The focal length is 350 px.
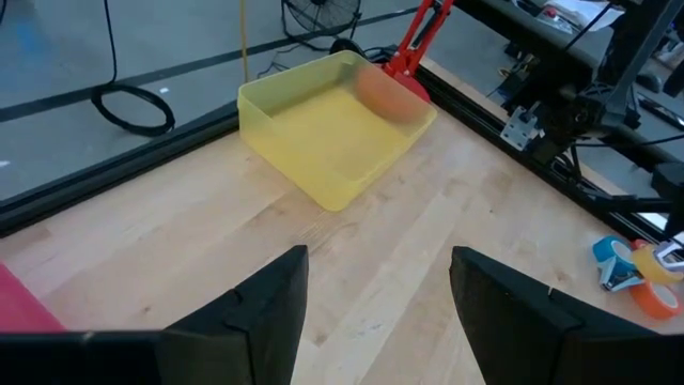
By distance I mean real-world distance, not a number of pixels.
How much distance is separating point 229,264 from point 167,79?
175.0 centimetres

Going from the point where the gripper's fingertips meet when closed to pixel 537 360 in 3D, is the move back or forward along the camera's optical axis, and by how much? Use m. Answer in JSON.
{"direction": "back", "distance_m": 0.045}

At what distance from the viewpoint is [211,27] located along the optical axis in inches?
87.33

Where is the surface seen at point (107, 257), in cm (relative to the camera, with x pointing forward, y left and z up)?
(29.9, 20.7, -5.3)

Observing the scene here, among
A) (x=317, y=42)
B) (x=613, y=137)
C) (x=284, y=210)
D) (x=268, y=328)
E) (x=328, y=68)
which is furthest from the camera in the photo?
(x=317, y=42)

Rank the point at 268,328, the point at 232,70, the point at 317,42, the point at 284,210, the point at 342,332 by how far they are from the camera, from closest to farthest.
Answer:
the point at 268,328 < the point at 342,332 < the point at 284,210 < the point at 232,70 < the point at 317,42

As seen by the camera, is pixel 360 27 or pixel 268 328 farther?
pixel 360 27

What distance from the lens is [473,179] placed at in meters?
0.574

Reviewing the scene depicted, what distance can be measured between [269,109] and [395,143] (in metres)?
0.208

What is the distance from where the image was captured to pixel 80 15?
1.854 meters

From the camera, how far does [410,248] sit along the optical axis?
0.428 meters

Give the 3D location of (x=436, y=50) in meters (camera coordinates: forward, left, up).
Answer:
(3.116, -0.830, 1.314)

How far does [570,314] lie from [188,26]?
2.552m

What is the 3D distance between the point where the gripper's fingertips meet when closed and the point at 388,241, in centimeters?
31.8

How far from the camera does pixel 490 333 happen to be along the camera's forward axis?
8.1cm

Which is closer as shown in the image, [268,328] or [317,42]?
[268,328]

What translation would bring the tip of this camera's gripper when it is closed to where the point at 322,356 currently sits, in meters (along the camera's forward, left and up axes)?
(0.199, 0.030, -0.124)

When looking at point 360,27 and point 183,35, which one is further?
point 360,27

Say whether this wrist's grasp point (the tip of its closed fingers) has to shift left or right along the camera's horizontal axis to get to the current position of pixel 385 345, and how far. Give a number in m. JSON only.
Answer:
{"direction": "right", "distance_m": 0.029}

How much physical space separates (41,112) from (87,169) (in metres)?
1.447

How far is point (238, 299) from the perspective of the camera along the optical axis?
70 mm

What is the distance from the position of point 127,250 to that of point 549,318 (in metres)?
0.339

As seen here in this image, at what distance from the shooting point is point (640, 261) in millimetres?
531

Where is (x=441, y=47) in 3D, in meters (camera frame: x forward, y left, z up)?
(3.219, -0.907, 1.387)

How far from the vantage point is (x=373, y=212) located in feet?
1.465

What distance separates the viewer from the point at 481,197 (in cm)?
55.0

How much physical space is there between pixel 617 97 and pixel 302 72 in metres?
0.504
